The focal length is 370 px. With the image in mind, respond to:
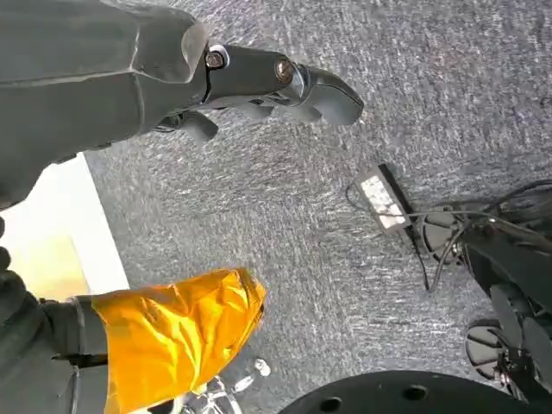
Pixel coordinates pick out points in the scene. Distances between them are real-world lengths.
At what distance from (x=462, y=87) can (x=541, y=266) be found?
0.297 m

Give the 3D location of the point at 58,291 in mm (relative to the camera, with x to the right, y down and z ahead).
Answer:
(-707, 273, 1164)

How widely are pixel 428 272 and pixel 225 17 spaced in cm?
61.8

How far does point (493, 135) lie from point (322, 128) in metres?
0.270

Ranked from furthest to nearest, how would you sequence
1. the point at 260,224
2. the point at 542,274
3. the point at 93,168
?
the point at 93,168 > the point at 260,224 > the point at 542,274

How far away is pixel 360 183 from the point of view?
0.633 metres

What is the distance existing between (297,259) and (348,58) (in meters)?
0.399

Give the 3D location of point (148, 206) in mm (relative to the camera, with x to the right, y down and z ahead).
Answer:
(-367, -1, 1052)

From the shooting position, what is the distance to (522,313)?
300 mm

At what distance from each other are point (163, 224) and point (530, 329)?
2.976 ft

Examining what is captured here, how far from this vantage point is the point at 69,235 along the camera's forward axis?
3.874ft

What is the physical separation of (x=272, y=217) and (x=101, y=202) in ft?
2.354

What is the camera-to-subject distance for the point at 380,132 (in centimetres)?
60.8

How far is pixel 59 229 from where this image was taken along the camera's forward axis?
1.161 meters

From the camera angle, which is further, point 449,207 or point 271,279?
point 271,279

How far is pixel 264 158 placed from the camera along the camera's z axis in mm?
765

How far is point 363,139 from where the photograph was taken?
0.629 meters

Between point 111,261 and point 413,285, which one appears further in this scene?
point 111,261

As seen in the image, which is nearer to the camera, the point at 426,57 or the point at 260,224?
the point at 426,57

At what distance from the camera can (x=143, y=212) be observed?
1.074m

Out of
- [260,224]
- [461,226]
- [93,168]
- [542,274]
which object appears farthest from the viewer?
[93,168]

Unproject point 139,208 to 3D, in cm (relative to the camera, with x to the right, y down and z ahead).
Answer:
(-40.6, 0.4, 108.1)

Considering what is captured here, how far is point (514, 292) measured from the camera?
315 millimetres
